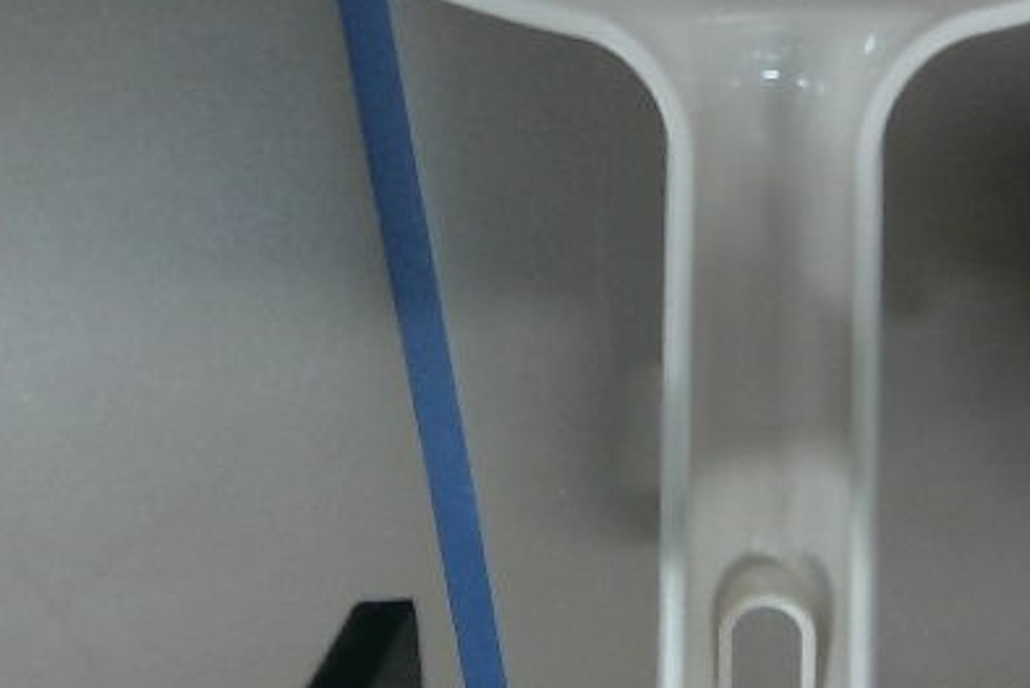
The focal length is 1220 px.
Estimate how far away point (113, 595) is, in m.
0.275
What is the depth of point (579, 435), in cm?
25.7
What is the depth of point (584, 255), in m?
0.246
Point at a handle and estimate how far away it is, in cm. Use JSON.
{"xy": [772, 105], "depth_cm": 17.6}
